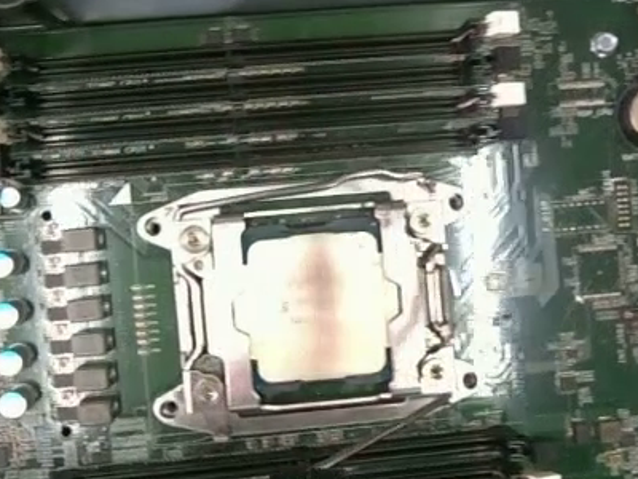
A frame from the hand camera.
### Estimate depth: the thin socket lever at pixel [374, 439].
~19.8 centimeters

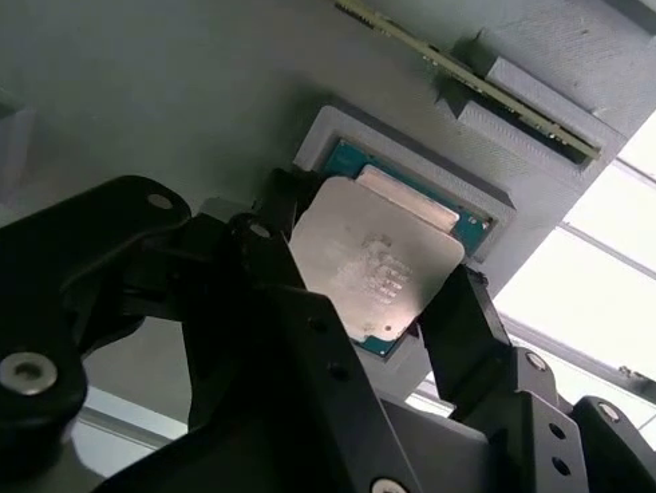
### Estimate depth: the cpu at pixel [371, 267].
~14.1 centimeters

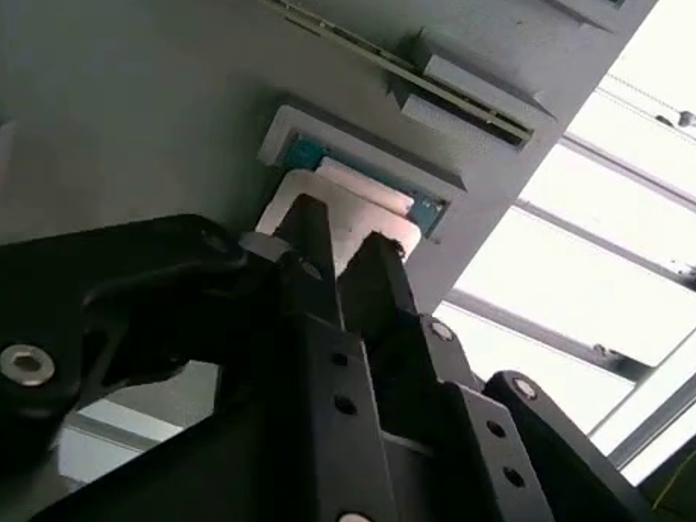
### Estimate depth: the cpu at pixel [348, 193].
~16.6 centimeters

